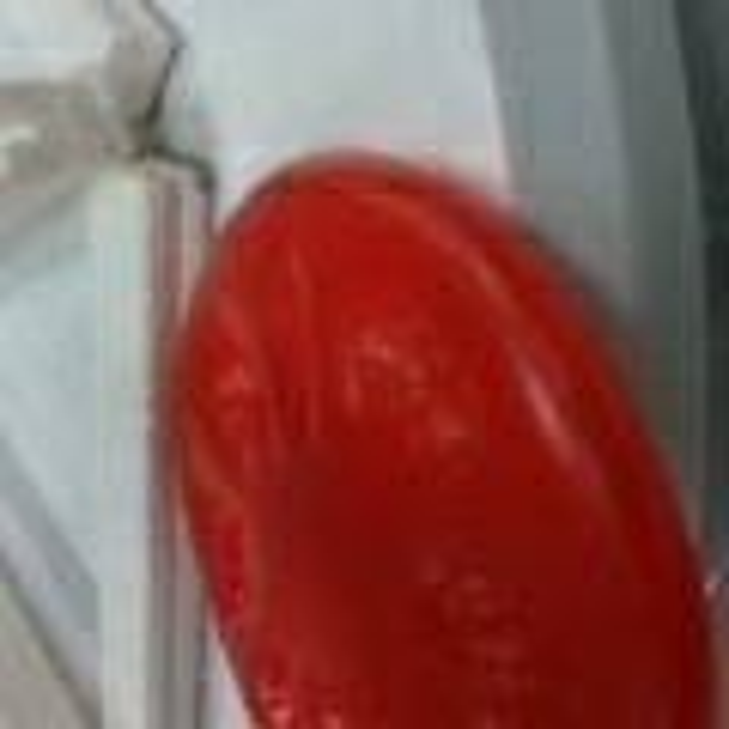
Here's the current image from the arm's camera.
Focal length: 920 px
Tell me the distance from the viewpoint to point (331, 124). Around 78 mm.
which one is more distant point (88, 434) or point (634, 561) I'd go with point (88, 434).
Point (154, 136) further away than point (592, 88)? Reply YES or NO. YES.
